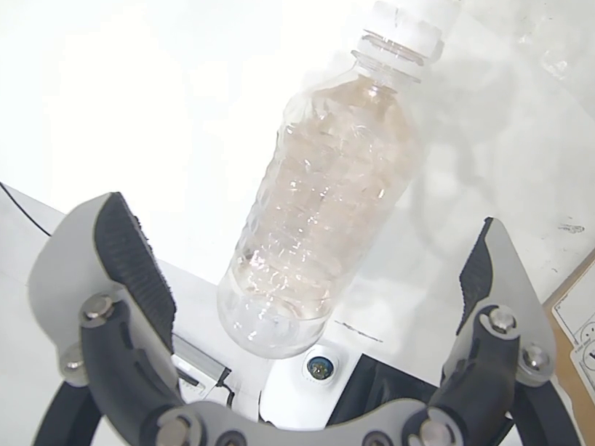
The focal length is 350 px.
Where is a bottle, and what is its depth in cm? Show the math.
Position in the image: (348, 148)
Edges: (233, 339), (420, 21)
Span in pixels = √((420 - 233)² + (339 - 21)²) = 369 px
Actual span ≈ 17.3 cm
Depth = focal length · actual span / span in pixels = 350 · 17.3 / 369 = 16.4 cm
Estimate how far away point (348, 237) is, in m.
0.17
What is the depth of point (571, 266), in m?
0.19
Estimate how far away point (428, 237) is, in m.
0.21
